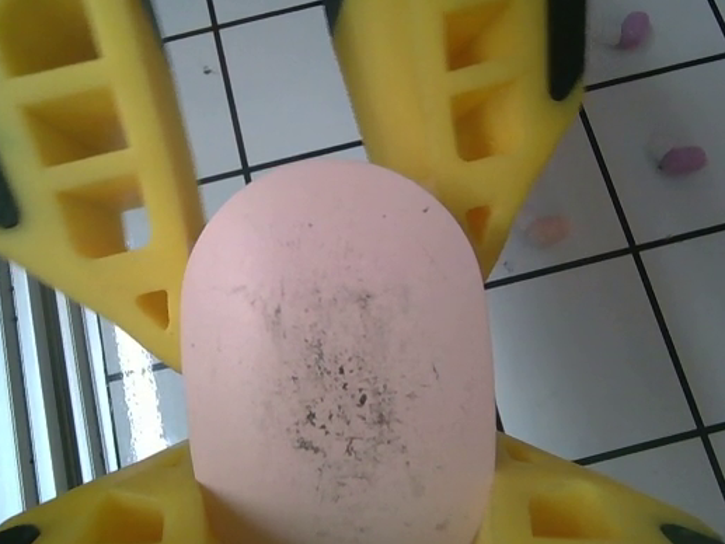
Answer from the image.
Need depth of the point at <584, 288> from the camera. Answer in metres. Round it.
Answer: Approx. 0.31 m.
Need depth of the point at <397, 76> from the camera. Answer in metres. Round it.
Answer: Approx. 0.08 m.
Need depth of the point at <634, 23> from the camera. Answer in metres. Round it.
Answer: Approx. 0.33 m.
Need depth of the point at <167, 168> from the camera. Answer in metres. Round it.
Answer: Approx. 0.07 m.
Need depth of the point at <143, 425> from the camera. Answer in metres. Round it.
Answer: Approx. 0.29 m.
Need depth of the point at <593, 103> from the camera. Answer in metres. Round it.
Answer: Approx. 0.33 m.
